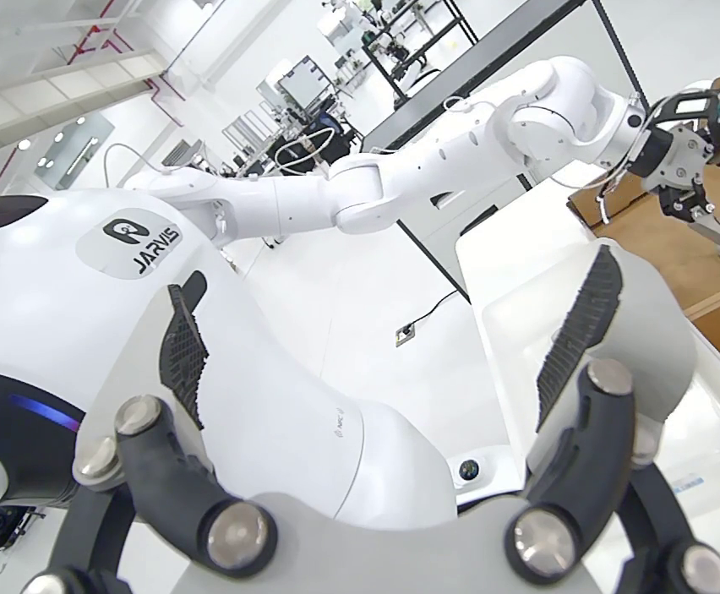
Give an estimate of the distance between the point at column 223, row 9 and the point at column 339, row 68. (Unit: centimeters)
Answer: Estimated: 190.0 cm.
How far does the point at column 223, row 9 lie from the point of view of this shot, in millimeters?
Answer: Close to 5223 mm.
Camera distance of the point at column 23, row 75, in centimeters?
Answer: Roughly 489.7 cm.
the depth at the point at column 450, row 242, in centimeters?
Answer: 116.6 cm from the camera.
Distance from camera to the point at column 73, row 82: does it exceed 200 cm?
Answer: yes
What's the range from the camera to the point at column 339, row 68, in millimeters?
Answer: The point at column 339, row 68 sits about 4845 mm away.
